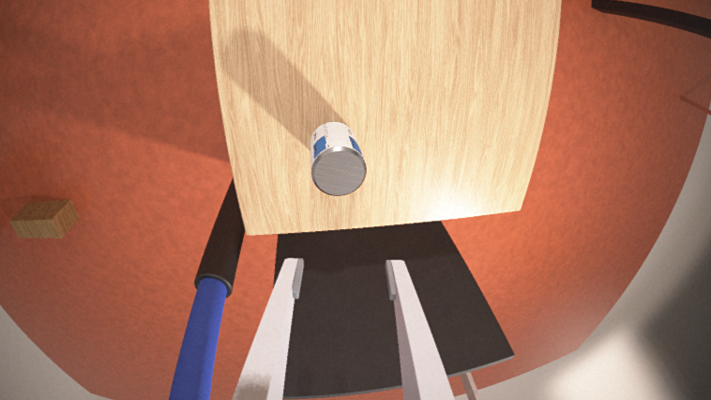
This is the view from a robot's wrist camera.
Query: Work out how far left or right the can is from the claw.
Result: left: 0.4 inches
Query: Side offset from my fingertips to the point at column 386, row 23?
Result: right: 2.4 inches
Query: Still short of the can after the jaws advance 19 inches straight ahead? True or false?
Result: false
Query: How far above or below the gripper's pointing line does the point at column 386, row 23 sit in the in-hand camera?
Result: up: 4.2 inches
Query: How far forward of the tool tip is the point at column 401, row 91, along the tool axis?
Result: about 15.1 inches
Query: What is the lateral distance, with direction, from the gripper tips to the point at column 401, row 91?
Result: right: 3.5 inches
